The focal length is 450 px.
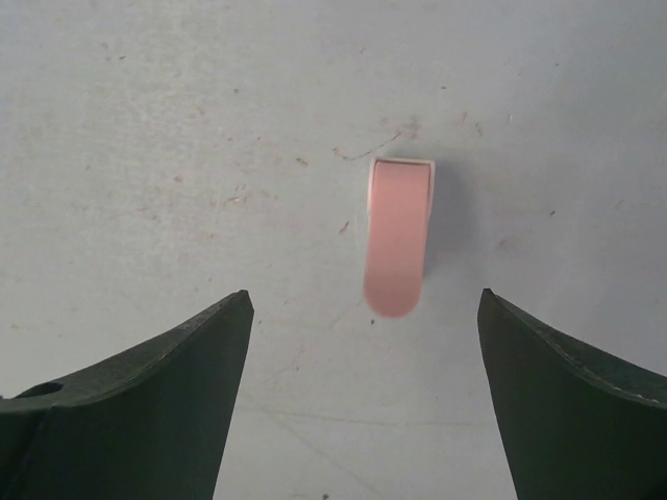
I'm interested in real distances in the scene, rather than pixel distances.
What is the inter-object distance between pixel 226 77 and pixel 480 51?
0.111m

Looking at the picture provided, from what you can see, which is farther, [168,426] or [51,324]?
[51,324]

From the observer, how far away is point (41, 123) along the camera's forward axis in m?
0.227

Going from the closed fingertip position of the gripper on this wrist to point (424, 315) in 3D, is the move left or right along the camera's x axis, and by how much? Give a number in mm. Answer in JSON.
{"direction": "right", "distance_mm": 38}

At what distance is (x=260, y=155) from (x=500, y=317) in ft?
0.455

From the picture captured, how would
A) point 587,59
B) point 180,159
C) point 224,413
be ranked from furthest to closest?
point 180,159, point 587,59, point 224,413

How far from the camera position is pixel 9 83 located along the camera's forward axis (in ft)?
0.727

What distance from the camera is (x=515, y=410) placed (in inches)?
4.21

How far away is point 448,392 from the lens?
246 millimetres

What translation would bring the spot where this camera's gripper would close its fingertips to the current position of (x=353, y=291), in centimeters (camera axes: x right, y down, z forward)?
(0.1, 0.4, 8.3)

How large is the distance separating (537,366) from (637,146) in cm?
14.4

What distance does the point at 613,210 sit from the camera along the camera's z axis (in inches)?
7.70

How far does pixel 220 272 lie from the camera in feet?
0.790

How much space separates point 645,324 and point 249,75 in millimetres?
225

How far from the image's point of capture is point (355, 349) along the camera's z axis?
245 millimetres

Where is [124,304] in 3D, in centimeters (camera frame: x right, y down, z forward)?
(-11.6, 3.1, 25.9)

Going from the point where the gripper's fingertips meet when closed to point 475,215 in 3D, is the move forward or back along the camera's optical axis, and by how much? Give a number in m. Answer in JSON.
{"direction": "forward", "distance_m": 0.058}

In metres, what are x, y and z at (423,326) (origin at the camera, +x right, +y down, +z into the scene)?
(0.048, 0.040, 0.233)

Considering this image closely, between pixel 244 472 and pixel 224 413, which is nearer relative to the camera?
pixel 224 413

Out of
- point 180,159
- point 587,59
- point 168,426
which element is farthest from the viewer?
point 180,159

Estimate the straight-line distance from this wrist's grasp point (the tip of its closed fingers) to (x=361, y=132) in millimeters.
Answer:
88

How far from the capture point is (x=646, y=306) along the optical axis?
0.686 feet

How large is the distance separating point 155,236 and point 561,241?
0.663ft

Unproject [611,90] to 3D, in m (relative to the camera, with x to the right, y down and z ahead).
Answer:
(0.116, -0.067, 0.178)

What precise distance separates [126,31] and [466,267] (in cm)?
18.8

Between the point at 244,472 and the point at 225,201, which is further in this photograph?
the point at 244,472

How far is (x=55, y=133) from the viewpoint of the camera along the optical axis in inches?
8.94
